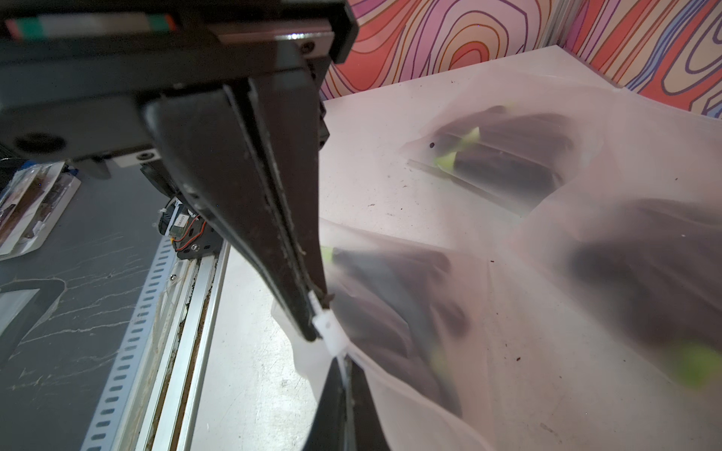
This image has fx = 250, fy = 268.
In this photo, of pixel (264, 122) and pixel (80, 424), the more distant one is pixel (80, 424).
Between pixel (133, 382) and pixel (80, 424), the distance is 6.5 cm.
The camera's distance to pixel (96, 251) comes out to 45.4 cm.
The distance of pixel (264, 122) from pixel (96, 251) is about 57.4 cm.
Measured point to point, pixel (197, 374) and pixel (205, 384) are 1.8 cm apart.
